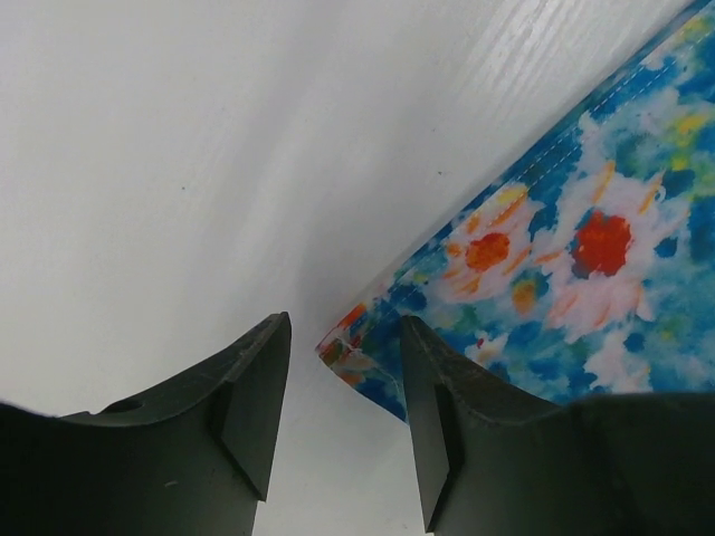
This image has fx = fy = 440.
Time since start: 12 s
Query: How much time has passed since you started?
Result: 12 seconds
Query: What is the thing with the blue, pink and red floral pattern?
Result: It is a piece of cloth with a stitched hem.
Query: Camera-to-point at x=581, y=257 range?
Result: 5.3 in
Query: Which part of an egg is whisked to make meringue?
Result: The egg white
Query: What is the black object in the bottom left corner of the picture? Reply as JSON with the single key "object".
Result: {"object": "gripper finger"}
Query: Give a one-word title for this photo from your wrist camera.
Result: Fabric
